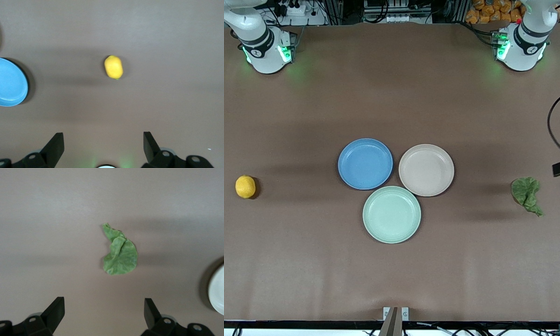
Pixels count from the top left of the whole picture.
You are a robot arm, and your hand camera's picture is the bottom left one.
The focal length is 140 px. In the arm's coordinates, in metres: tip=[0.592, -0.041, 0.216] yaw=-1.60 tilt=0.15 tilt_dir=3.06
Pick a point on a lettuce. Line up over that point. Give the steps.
Lettuce: at (122, 258)
Spot straight below the gripper: (109, 258)
Offset right in the picture: about 0.035 m
Offset up in the picture: about -0.002 m
Picture right, in the arm's axes = (cos(yaw), sin(yaw)) = (cos(-1.60), sin(-1.60)) = (-0.029, -1.000)
Picture up, in the arm's axes = (-sin(yaw), cos(yaw)) = (1.000, -0.029)
Move = offset right * picture right + offset up * picture up = 0.035 * (-0.029, -1.000) + (-0.002) * (1.000, -0.029) = (-0.003, -0.035) m
Target = tip + move = (0.592, -0.041) + (-0.003, -0.035) = (0.589, -0.076) m
Length of the move = sqrt((-0.003)^2 + (-0.035)^2) = 0.035 m
Lined up before moving (within 0.02 m)? 0.035 >= 0.02, so no
